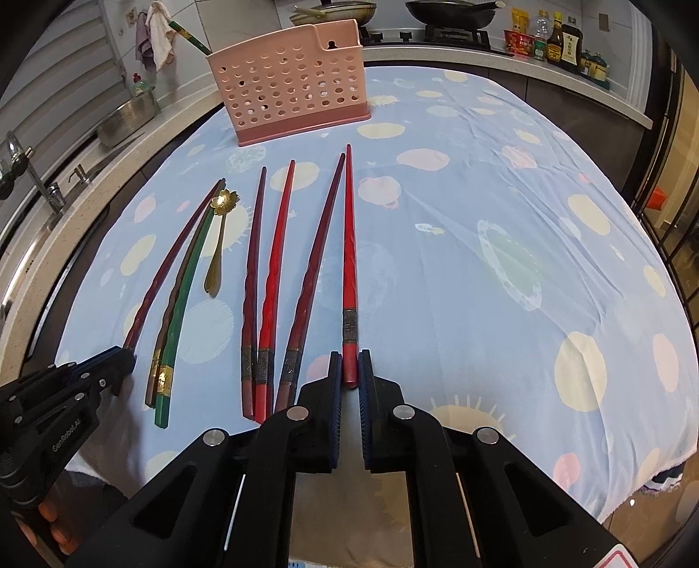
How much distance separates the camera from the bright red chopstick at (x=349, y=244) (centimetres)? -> 17.4 centimetres or so.
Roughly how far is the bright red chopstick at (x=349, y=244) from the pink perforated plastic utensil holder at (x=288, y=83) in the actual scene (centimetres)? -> Roughly 24.3 centimetres.
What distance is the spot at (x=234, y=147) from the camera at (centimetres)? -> 31.2 centimetres from the camera.
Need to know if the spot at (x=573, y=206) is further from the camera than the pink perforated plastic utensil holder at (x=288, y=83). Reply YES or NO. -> NO
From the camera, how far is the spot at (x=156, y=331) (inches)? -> That's 6.3 inches.
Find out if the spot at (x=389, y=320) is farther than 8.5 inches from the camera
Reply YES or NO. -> NO
